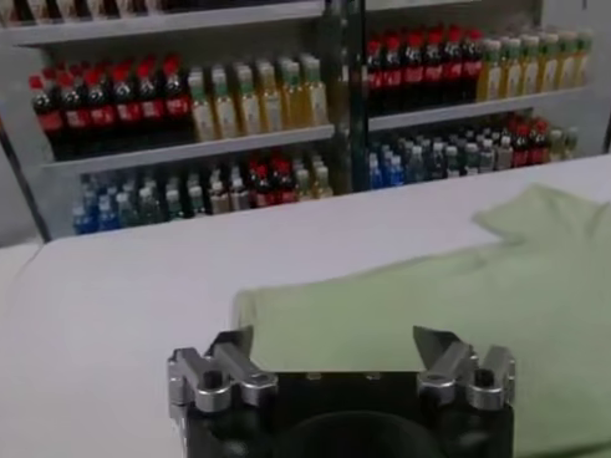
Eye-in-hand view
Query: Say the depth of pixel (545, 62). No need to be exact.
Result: 5 ft
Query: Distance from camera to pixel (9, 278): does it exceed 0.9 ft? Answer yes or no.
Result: yes
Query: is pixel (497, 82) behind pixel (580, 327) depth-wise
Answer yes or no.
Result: yes
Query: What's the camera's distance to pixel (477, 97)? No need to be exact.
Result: 5 ft
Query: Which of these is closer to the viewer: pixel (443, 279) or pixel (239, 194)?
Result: pixel (443, 279)
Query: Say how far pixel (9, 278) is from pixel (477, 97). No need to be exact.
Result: 5 ft
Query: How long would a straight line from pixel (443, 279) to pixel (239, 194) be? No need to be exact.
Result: 3 ft
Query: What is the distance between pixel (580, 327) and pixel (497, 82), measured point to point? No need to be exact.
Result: 4 ft
